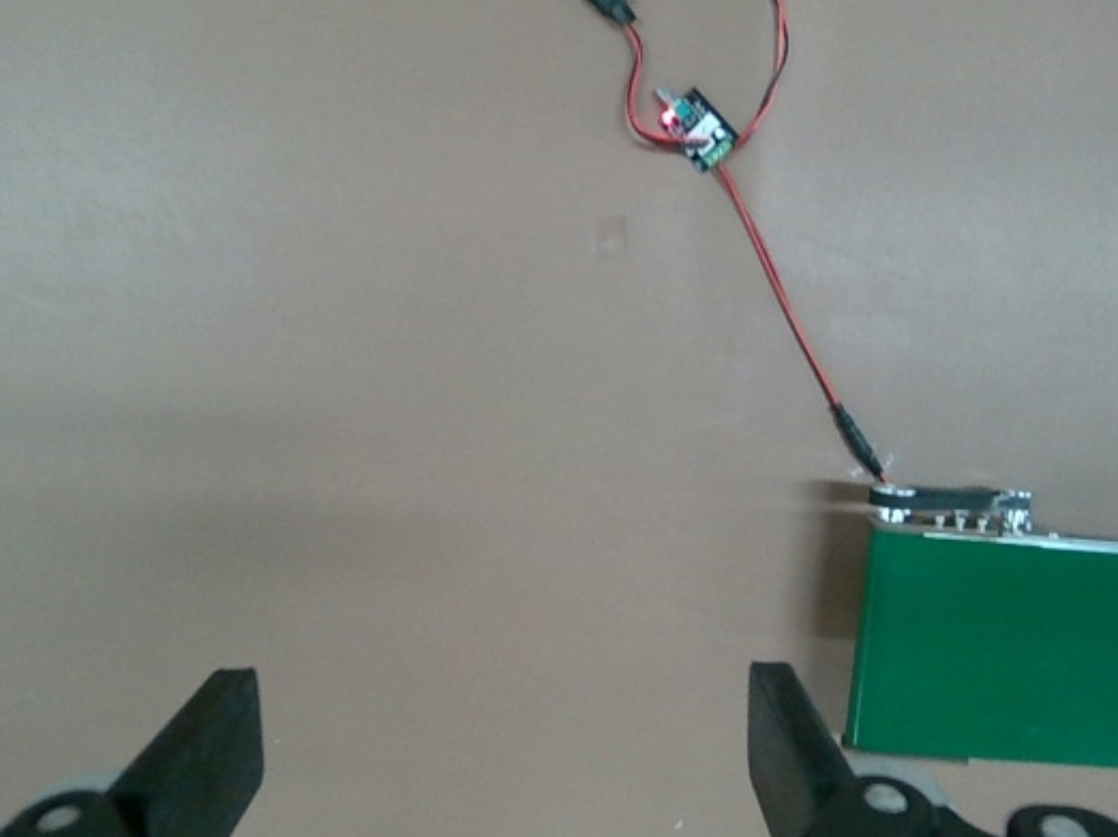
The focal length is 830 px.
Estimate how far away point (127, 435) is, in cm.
58.5
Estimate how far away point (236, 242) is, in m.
0.578
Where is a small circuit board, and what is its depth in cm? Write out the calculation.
Position in the image: (690, 116)
Edge pixels: (665, 90), (722, 157)
Apparent size = √((722 - 665)² + (157 - 90)²) = 88 px
Physical size ≈ 6.2 cm
Distance = focal length × physical size / apparent size = 830 × 6.2 / 88 = 58.5 cm
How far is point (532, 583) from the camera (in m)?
0.602
